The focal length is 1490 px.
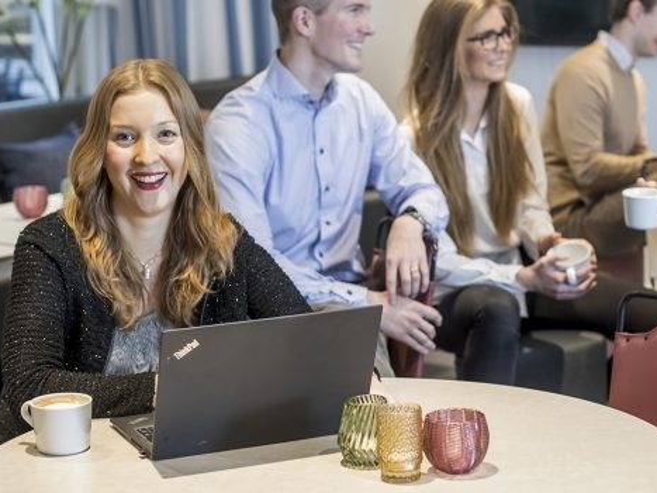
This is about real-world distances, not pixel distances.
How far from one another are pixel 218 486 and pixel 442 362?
2.78 meters

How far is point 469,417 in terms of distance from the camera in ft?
6.76

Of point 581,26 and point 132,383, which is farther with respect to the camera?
point 581,26

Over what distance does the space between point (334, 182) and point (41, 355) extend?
1.24 meters

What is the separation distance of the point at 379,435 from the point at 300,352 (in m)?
0.17

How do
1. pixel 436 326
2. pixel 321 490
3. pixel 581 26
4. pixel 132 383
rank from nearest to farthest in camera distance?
pixel 321 490
pixel 132 383
pixel 436 326
pixel 581 26

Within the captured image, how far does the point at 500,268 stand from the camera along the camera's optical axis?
375cm

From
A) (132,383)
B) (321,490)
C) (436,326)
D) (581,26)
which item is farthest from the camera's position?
(581,26)

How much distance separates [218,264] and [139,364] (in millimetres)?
222

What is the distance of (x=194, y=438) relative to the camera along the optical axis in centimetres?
210

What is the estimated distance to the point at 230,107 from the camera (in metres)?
3.45

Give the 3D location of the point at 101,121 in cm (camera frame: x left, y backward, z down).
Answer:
(39, -261, -22)

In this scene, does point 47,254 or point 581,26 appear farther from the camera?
point 581,26

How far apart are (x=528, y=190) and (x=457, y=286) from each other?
1.24ft

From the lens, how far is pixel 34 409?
6.96 ft

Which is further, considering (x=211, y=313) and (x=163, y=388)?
(x=211, y=313)

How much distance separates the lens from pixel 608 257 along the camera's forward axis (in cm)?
437

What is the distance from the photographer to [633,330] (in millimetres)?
3887

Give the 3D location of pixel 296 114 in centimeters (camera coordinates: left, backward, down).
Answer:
(8, -348, -31)

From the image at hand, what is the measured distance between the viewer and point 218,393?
2.06m

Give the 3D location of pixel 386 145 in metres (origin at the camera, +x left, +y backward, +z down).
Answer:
(-0.14, -3.61, -0.24)

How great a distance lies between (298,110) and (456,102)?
594 mm

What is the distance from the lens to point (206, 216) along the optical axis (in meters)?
2.65
